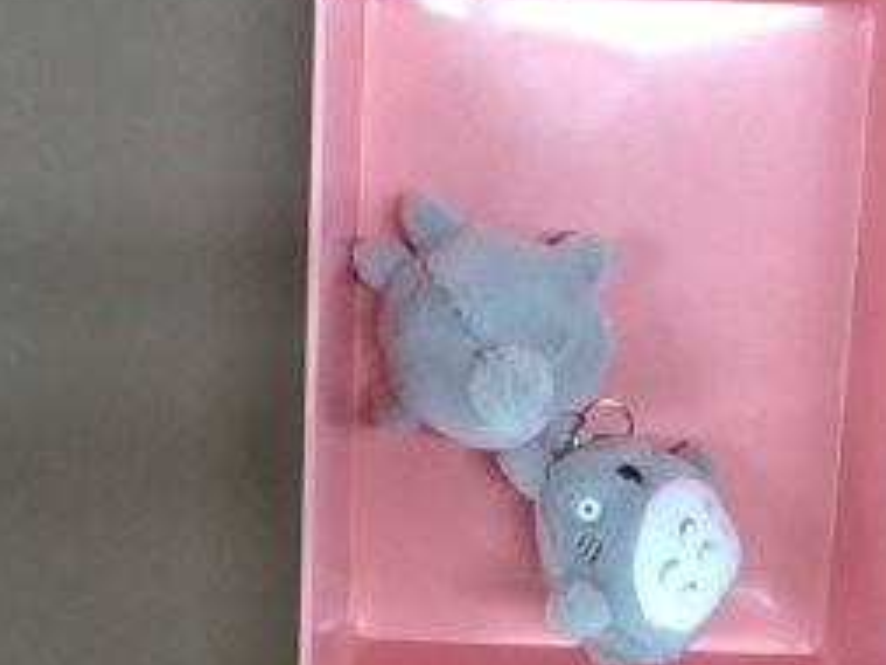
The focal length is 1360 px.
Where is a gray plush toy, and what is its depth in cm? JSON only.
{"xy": [495, 334], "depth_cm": 52.6}
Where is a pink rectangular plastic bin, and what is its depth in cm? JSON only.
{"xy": [737, 113], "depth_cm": 58.5}
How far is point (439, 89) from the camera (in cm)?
58.7
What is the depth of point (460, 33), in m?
0.583
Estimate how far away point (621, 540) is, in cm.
54.4
